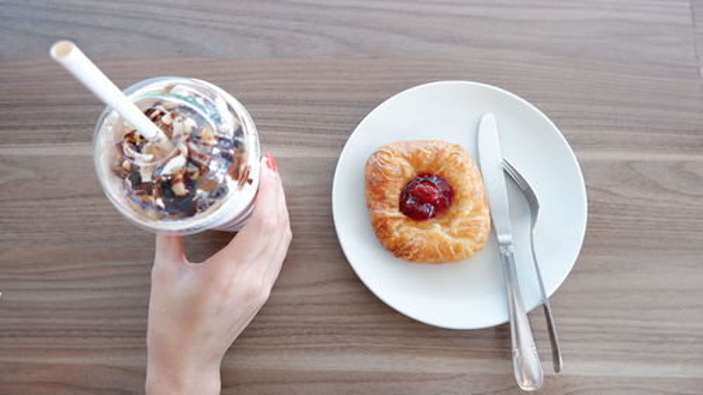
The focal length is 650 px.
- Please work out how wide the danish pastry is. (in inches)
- 3.6 in.
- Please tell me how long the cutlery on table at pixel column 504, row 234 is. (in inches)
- 8.1 in.
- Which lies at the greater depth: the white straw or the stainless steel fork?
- The stainless steel fork.
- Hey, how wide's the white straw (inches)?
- 0.4 in.
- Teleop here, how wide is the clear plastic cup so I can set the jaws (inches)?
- 3.8 in.
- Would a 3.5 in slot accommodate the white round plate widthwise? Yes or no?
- No.
